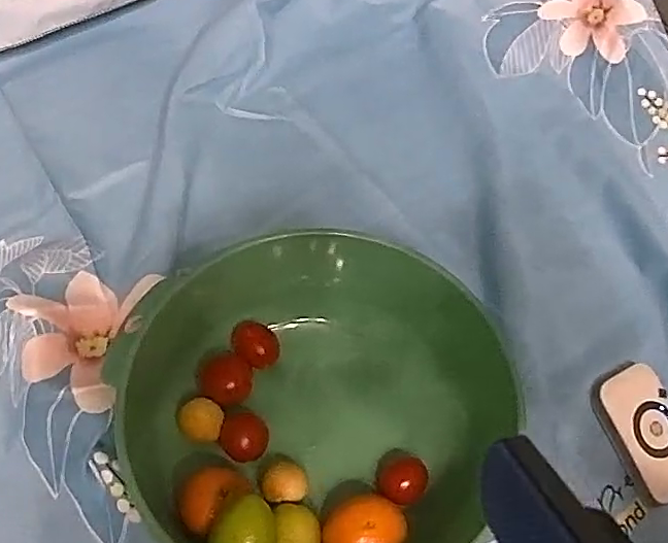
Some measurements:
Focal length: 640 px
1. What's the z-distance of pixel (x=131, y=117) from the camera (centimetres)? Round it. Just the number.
48
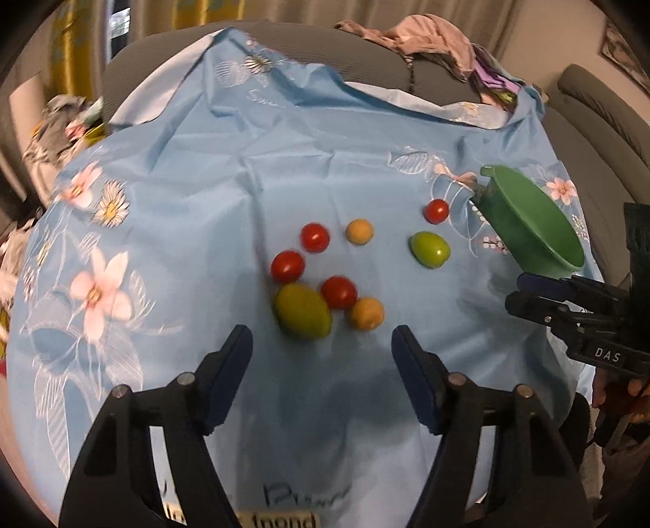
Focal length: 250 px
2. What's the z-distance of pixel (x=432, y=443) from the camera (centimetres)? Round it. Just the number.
13
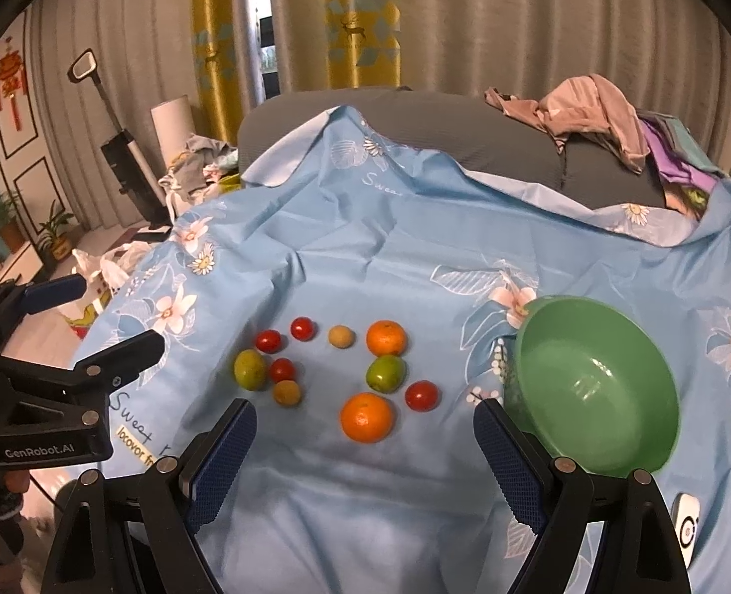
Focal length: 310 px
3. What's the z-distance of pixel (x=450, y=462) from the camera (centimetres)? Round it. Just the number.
22
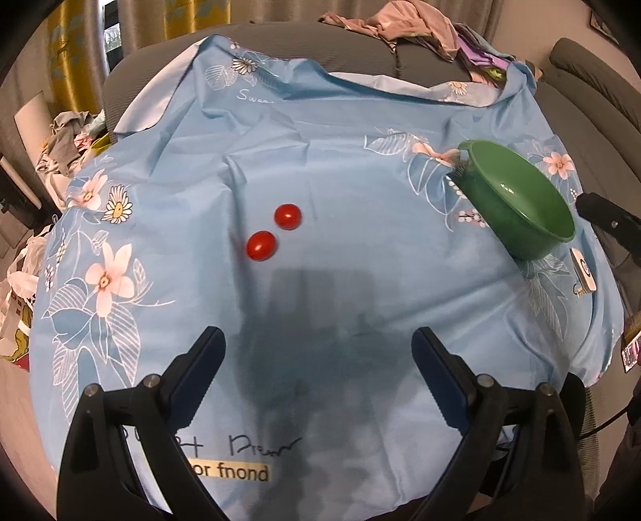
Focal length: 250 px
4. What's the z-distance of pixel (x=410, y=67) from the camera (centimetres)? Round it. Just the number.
48
